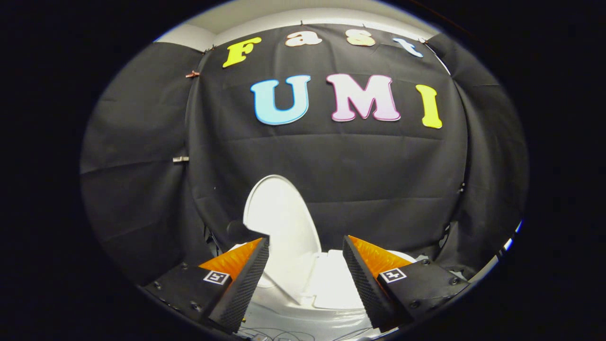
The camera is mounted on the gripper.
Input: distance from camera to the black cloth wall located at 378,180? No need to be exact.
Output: 732 millimetres.
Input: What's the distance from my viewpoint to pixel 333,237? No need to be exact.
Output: 818 millimetres.
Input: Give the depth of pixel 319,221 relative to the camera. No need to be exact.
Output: 803 millimetres.
